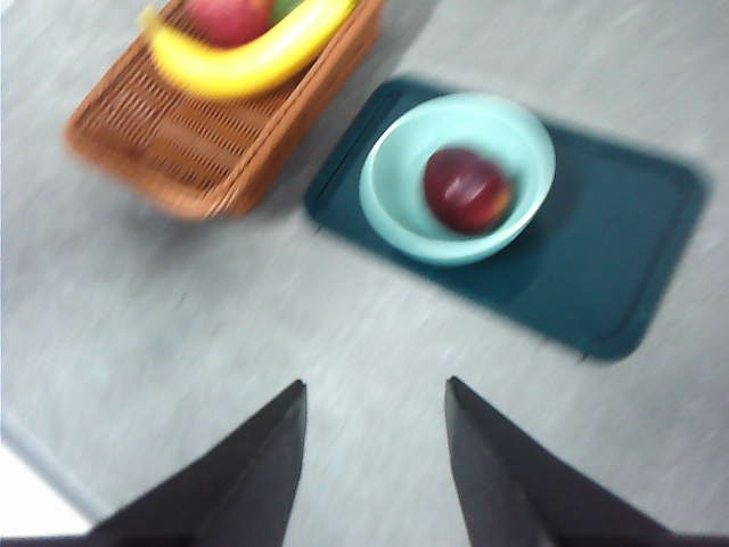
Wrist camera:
gripper to the teal ceramic bowl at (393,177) move?? left right up down fwd back
No need to be exact. Write numbers in words.
one centimetre right, zero centimetres up, twenty-seven centimetres forward

